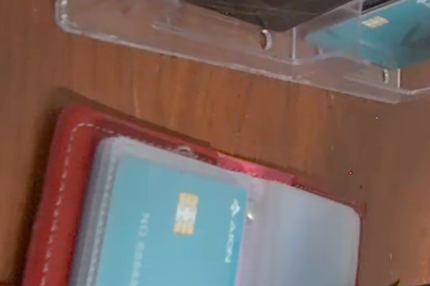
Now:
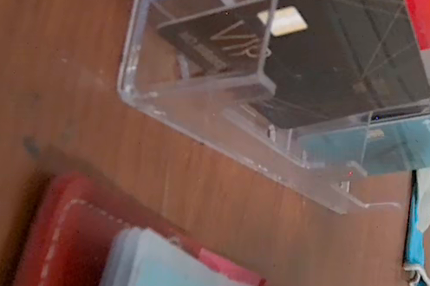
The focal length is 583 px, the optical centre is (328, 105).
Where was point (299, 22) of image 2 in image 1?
out of view
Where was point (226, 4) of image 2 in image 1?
out of view
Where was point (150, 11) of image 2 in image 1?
out of view
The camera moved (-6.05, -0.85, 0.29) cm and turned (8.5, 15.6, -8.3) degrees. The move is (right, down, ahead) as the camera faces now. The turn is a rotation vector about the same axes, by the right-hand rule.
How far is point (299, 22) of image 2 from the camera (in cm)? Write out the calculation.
Same point in image 1: out of view, so can't triangulate
Depth ≈ 13.7 cm
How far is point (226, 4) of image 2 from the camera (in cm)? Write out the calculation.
Same point in image 1: out of view, so can't triangulate
Depth ≈ 12.8 cm
